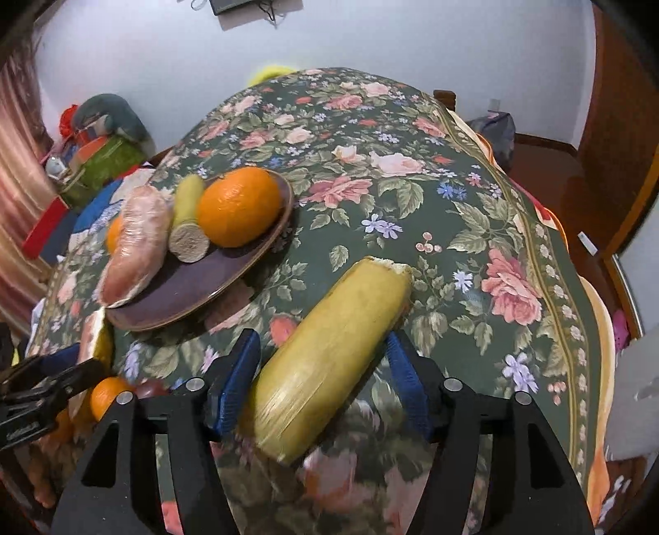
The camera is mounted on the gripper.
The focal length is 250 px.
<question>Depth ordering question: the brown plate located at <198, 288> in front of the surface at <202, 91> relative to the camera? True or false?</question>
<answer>true</answer>
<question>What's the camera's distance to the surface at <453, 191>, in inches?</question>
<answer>7 inches</answer>
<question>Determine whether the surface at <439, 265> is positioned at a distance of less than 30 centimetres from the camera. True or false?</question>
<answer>true</answer>
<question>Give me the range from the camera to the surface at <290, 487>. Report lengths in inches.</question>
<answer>3 inches</answer>
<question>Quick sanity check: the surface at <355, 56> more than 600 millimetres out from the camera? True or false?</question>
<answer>true</answer>
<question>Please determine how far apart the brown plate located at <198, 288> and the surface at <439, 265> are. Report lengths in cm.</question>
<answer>17 centimetres</answer>
